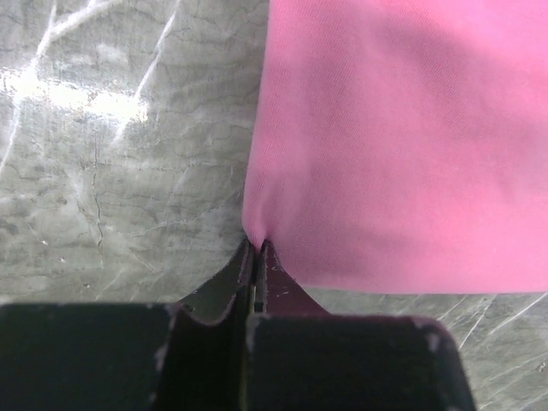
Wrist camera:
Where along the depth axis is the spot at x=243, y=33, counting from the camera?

10.9 cm.

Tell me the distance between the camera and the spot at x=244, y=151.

Its depth is about 13.0 cm.

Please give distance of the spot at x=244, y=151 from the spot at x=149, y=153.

Looks like 3.5 cm.

